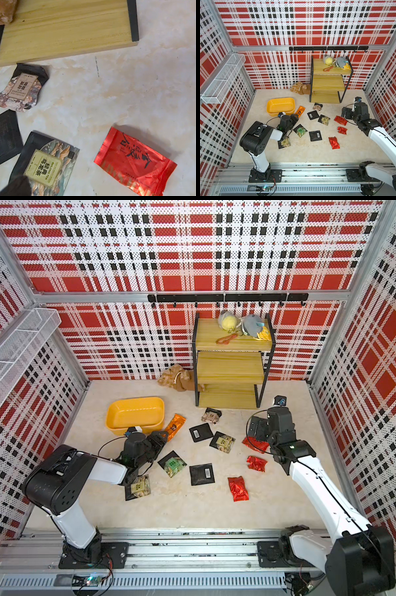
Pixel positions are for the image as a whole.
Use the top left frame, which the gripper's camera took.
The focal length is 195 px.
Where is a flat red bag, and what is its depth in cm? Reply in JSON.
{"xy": [134, 166], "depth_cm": 26.6}
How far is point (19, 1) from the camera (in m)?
0.46
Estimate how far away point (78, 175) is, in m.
0.29
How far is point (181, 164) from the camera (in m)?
0.28
